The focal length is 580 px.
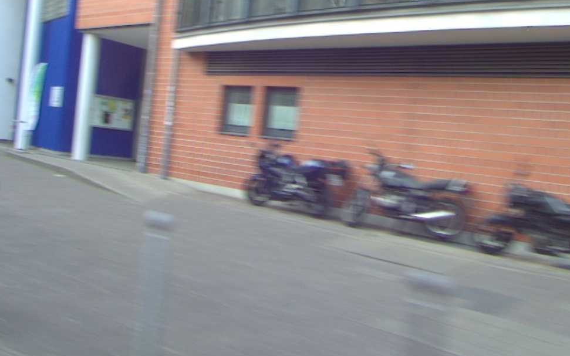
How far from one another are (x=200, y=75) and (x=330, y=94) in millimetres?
3740

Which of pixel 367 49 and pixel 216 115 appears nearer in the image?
pixel 367 49

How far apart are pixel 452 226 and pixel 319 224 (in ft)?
6.97

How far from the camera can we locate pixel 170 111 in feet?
45.1

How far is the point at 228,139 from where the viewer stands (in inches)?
496

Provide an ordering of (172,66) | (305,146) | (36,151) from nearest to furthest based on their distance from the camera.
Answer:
(305,146)
(172,66)
(36,151)

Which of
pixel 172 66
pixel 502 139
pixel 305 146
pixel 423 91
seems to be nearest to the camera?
pixel 502 139

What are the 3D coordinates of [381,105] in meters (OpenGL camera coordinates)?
(1.71, 1.24, -10.14)

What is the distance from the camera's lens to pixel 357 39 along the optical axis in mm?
9876

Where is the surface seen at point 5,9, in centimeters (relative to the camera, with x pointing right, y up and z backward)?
(-1046, 607, -2182)

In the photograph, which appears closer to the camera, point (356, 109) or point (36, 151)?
point (356, 109)

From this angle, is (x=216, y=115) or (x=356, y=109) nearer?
(x=356, y=109)

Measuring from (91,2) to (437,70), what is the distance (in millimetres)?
10993

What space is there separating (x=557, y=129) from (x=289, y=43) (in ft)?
16.4

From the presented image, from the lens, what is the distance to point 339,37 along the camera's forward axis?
980 centimetres

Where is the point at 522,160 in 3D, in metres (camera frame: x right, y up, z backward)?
(3.35, 0.23, -8.09)

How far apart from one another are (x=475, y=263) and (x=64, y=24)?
15359mm

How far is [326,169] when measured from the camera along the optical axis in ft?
32.0

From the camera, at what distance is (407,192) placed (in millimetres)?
9145

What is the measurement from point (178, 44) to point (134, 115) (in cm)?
678

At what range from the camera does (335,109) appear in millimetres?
10779

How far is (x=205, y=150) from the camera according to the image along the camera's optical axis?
43.0ft

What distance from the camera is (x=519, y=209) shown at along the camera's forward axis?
24.8ft
